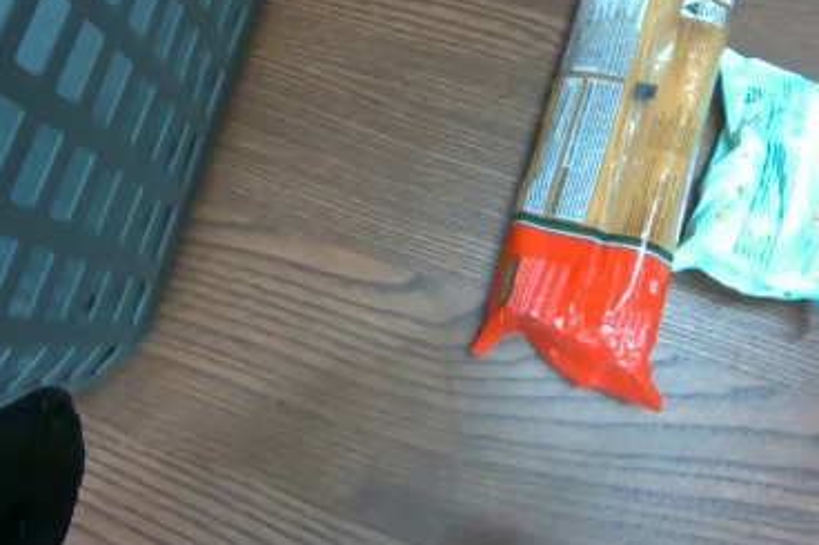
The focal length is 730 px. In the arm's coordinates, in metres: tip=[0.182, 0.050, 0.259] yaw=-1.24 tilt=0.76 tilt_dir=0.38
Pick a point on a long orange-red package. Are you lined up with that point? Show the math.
Long orange-red package: pixel (586, 261)
Spot straight below the gripper: (467, 407)
Gap right in the picture: about 0.054 m
Gap up in the picture: about 0.064 m
Picture right, in the arm's axes = (cos(yaw), sin(yaw)) = (cos(-1.24), sin(-1.24)) = (0.325, -0.946)
Picture up, in the arm's axes = (-sin(yaw), cos(yaw)) = (0.946, 0.325)
Move = gap right * picture right + gap up * picture up = 0.054 * (0.325, -0.946) + 0.064 * (0.946, 0.325) = (0.078, -0.030) m
Goal = tip + move = (0.182, 0.050) + (0.078, -0.030) = (0.260, 0.020) m
Distance to move = sqrt(0.078^2 + (-0.030)^2) = 0.084 m
Lined up (within 0.02 m)? 0.084 >= 0.02, so no
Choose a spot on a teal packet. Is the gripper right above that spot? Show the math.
Teal packet: pixel (768, 241)
Spot straight below the gripper: (467, 407)
Gap right in the picture: about 0.139 m
Gap up in the picture: about 0.075 m
Picture right, in the arm's axes = (cos(yaw), sin(yaw)) = (cos(-1.24), sin(-1.24)) = (0.325, -0.946)
Picture up, in the arm's axes = (-sin(yaw), cos(yaw)) = (0.946, 0.325)
Move = gap right * picture right + gap up * picture up = 0.139 * (0.325, -0.946) + 0.075 * (0.946, 0.325) = (0.116, -0.107) m
Goal = tip + move = (0.182, 0.050) + (0.116, -0.107) = (0.298, -0.057) m
Distance to move = sqrt(0.116^2 + (-0.107)^2) = 0.158 m
Lined up (within 0.02 m)? 0.158 >= 0.02, so no
